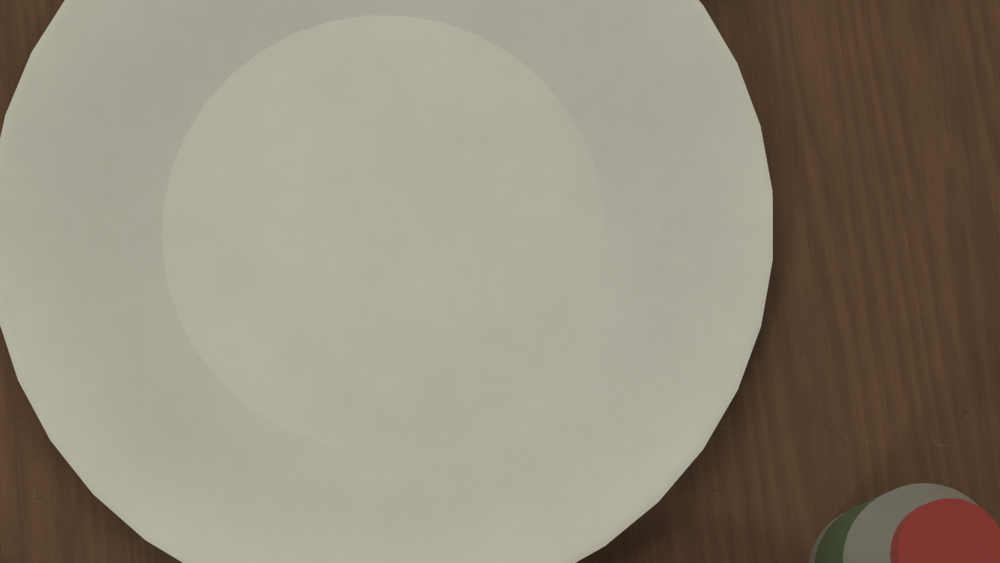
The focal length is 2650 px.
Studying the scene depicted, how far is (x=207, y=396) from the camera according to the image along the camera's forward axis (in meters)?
0.864

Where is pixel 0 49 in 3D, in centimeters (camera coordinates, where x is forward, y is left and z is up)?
(88.6, 16.7, 7.8)

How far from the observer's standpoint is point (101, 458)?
845mm

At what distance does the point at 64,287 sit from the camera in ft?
2.817

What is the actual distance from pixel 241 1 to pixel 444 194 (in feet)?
0.307

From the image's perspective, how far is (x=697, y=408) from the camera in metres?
0.850

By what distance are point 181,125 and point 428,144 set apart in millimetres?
82

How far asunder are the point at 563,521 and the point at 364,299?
100 millimetres

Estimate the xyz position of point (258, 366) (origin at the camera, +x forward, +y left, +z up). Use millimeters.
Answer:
(867, 79, -28)

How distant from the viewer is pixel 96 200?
2.847 feet

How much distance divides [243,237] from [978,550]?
10.82 inches

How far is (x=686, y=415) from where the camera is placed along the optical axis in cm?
85.0

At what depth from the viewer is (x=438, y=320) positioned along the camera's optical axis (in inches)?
34.26

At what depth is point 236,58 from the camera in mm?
882
